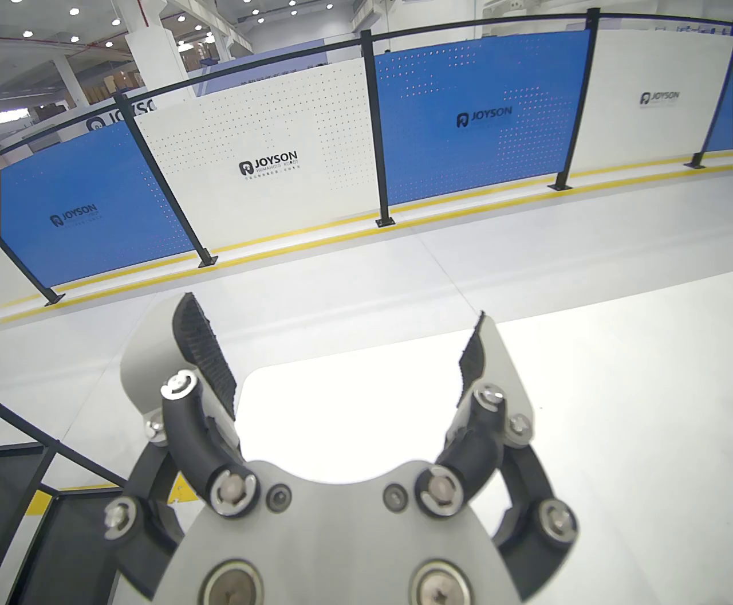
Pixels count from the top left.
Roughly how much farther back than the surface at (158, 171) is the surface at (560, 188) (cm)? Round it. The surface at (560, 188) sits 33 cm further back.
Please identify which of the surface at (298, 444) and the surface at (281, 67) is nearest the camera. Looks like the surface at (298, 444).
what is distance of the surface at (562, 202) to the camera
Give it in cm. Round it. 187 cm or so.
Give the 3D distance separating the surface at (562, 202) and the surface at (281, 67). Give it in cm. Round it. About 203 cm, straight-line.
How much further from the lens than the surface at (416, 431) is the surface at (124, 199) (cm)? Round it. About 136 cm further away.
